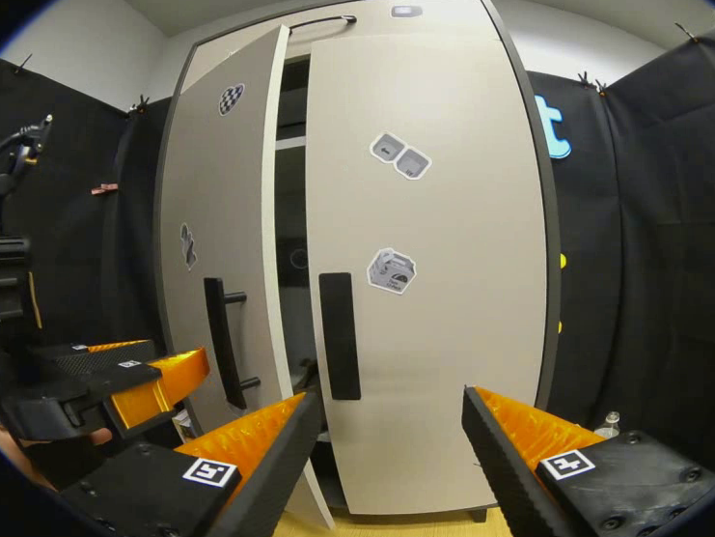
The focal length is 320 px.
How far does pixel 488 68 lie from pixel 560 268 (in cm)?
28.4

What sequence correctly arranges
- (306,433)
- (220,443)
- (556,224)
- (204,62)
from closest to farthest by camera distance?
(220,443), (306,433), (556,224), (204,62)

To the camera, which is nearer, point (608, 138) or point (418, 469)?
point (418, 469)

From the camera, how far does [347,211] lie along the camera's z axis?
307 mm

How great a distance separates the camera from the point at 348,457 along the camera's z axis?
32.8 cm

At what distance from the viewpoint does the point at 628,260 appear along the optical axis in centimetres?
74.7

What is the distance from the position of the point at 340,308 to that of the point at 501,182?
221 mm

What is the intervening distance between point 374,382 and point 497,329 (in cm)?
14.4

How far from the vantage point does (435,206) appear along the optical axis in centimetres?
29.3

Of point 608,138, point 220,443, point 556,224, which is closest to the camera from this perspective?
point 220,443

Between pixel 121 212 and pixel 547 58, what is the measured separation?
1809 millimetres

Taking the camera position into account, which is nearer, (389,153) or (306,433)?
(306,433)

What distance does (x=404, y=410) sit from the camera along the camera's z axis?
31.1 cm

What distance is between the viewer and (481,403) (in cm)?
11.6

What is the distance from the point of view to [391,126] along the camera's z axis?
296mm

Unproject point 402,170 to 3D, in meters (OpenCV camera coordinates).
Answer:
(0.045, -0.112, 0.296)

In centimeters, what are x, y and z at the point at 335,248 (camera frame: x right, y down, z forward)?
(-2.2, -2.2, 31.0)

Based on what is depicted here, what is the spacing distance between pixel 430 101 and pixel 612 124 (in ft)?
3.46

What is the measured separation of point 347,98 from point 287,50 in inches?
6.69

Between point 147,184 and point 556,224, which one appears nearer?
point 556,224

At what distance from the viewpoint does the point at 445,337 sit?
0.979 ft

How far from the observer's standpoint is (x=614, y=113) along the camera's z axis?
0.71 metres

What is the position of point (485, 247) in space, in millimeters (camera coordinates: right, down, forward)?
(127, -23, 287)
